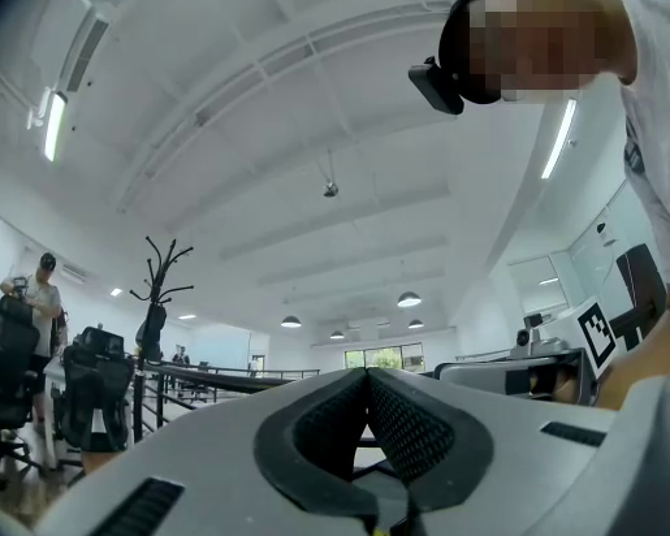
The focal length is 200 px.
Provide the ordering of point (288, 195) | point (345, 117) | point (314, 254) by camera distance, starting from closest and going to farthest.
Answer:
point (345, 117)
point (288, 195)
point (314, 254)

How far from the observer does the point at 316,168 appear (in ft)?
9.14

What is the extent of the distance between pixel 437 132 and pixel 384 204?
4.810ft

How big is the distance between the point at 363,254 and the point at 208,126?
3.60m

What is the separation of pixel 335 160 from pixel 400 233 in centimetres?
193.4

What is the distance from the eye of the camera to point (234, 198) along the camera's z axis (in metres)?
3.19

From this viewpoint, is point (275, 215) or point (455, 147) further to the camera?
point (275, 215)

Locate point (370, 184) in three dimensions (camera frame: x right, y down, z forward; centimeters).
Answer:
(54.4, -137.2, 303.6)

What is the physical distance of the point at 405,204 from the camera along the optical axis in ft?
10.75

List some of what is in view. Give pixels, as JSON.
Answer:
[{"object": "standing person", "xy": [39, 288]}]

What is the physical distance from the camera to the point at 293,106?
79.58 inches

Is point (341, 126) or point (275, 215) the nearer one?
point (341, 126)

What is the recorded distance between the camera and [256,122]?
2.16 metres

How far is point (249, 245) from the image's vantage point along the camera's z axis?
4240 millimetres

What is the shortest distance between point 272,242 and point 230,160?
1.83 meters

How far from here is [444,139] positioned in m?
2.30

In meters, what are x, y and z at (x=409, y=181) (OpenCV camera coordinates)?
(1.178, -1.438, 2.938)

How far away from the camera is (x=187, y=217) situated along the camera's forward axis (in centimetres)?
345.7
